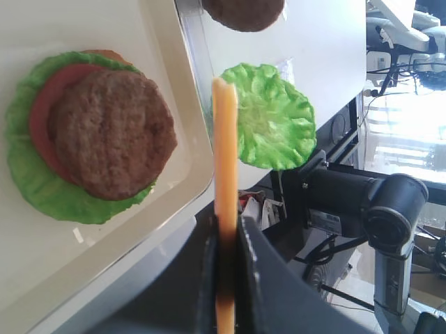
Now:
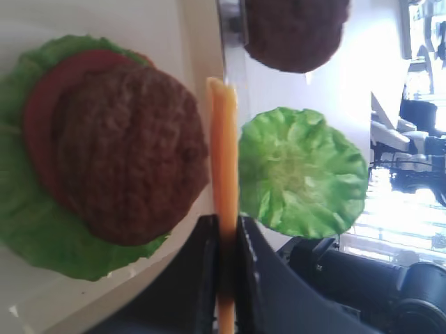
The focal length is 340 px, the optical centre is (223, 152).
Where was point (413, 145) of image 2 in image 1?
[434, 43]
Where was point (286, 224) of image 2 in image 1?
[260, 159]
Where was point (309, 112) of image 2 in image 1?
[265, 67]
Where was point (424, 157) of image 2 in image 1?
[443, 56]
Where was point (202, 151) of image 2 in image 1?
[167, 122]
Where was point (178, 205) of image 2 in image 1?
[153, 166]
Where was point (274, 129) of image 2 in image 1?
[240, 82]
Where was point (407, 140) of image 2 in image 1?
[426, 38]
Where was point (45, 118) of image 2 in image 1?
[42, 127]
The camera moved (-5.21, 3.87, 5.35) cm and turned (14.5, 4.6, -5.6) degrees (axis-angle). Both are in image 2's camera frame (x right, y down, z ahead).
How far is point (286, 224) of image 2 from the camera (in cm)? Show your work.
In image 1: (260, 159)
Lens distortion: small
With the camera's turn undone = (260, 159) rotated by (-14.5, -4.6, 5.6) degrees = (228, 249)
Parallax in x = 228 - 286 = -58 px
Pixels from centre = 228 - 223 = 5 px
Depth = (focal length * move right - pixels from centre * move ahead) / parallax = (340 * (-5.21) - 5 * 5.35) / (-58) = (-1771.4 - 26.75) / (-58) = -1798.15 / (-58) = 31.0 cm
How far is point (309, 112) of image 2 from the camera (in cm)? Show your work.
In image 1: (265, 67)
Lens distortion: small
With the camera's turn undone = (265, 67) rotated by (-14.5, -4.6, 5.6) degrees = (240, 158)
Parallax in x = 240 - 309 = -69 px
Pixels from centre = 240 - 223 = 17 px
Depth = (focal length * move right - pixels from centre * move ahead) / parallax = (340 * (-5.21) - 17 * 5.35) / (-69) = (-1771.4 - 90.95) / (-69) = -1862.35 / (-69) = 27.0 cm
